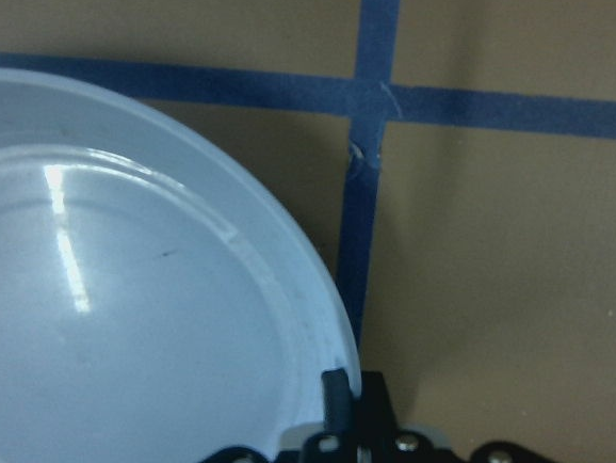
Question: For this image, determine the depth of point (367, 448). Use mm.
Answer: ~118 mm.

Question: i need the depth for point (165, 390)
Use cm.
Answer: ~17.1 cm.

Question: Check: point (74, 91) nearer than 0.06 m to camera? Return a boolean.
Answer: False

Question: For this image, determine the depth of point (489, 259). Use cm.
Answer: ~14.5 cm.

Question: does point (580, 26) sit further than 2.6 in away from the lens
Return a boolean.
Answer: True

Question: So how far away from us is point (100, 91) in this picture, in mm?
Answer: ~129 mm.

